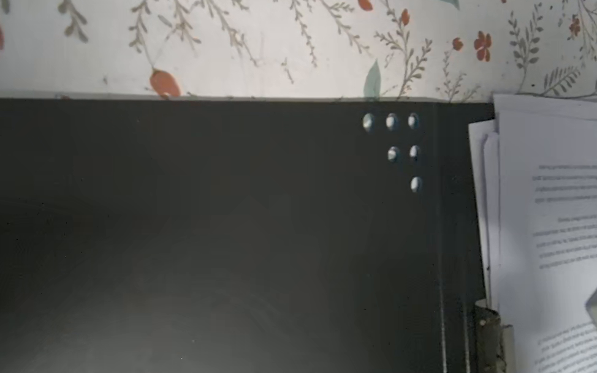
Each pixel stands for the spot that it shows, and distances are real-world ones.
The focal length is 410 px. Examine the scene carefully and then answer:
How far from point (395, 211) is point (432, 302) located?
5.2 centimetres

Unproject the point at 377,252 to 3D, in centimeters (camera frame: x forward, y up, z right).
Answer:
(20.9, -3.0, 3.6)

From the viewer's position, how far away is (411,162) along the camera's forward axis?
8.86 inches

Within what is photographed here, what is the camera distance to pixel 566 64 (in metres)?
0.326

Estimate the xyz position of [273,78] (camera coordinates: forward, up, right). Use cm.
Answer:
(17.6, 4.2, -1.2)

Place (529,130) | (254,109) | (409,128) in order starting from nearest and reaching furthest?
(254,109), (409,128), (529,130)

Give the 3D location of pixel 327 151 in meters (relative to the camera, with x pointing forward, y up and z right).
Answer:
(0.191, 0.014, 0.011)

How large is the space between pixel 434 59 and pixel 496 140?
64 millimetres

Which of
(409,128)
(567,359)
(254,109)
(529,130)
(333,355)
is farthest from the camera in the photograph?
(567,359)

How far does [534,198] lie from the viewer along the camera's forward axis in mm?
295

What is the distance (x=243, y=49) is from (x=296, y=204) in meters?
0.064

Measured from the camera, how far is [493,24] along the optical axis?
274mm

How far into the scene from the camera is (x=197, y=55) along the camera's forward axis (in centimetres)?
15.5

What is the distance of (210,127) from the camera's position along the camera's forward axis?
6.14 inches

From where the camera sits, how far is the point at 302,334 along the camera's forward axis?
0.179 metres

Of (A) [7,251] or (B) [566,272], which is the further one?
(B) [566,272]

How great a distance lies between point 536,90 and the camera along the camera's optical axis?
30.3 cm

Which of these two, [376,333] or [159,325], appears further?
[376,333]

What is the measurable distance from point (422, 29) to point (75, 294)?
20.6cm

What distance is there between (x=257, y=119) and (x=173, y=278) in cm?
6.8

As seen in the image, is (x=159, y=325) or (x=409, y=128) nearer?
(x=159, y=325)

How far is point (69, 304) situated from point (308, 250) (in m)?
0.099

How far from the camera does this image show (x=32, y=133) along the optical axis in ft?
0.383
